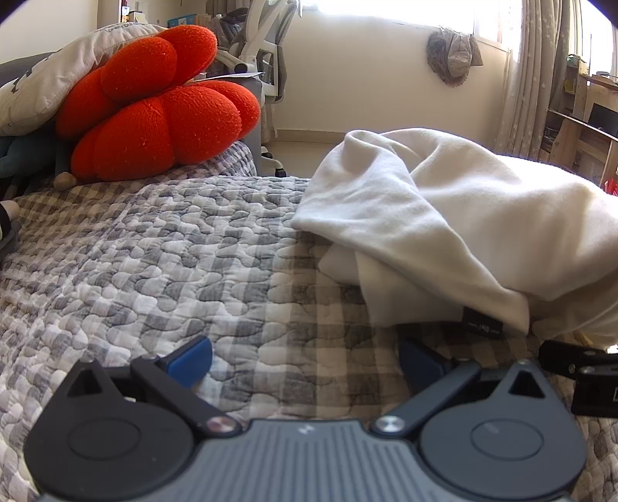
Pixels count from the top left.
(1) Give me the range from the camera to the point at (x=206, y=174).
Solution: 431 millimeters
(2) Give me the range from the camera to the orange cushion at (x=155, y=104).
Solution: 326 millimeters
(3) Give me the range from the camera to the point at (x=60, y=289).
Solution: 177 millimeters
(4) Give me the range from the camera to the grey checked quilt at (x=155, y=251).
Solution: 213 millimeters
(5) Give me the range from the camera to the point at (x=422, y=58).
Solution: 1513 millimeters
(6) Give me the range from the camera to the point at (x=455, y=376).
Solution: 77 millimeters
